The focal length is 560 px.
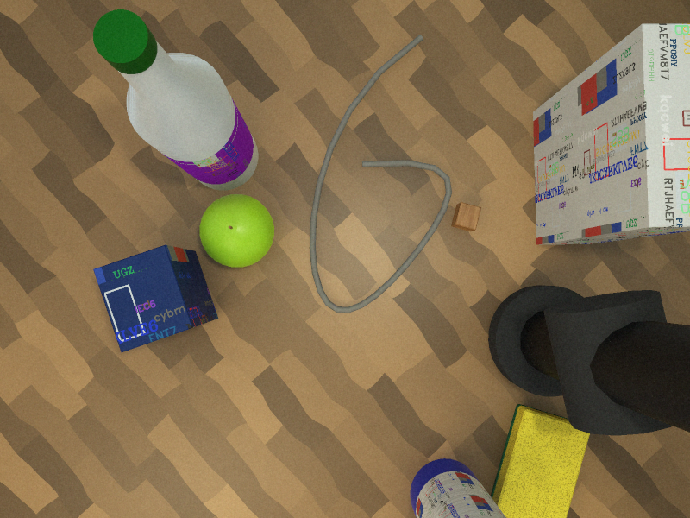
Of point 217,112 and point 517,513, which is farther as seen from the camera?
point 517,513

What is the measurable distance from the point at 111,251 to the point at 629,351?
50.2 centimetres

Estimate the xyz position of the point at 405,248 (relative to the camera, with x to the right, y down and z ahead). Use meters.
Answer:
(0.067, -0.012, 0.610)

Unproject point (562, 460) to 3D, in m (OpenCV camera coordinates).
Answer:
(0.226, 0.209, 0.580)

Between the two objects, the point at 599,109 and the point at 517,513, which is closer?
the point at 599,109

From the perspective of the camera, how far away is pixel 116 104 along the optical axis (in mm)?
606

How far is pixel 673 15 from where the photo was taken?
0.628 meters

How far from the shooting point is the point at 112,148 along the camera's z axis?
60.4cm

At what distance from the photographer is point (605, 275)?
61.6 centimetres

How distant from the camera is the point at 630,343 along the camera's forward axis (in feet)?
1.260

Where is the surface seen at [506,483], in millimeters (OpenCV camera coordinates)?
(167, 232, 577)

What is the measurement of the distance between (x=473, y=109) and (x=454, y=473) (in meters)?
0.386

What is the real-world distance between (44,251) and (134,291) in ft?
0.594

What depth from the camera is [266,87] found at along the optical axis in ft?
2.006

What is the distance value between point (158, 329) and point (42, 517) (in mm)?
282

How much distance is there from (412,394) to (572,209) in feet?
0.827

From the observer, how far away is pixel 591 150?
0.484m

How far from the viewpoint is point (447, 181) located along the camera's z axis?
1.993ft

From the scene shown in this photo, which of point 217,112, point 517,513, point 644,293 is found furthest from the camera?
point 517,513

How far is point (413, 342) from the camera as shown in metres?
0.607

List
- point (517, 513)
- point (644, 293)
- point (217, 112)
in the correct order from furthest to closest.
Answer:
point (517, 513) → point (644, 293) → point (217, 112)

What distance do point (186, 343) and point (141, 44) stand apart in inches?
14.33

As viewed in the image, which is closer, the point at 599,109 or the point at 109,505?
the point at 599,109
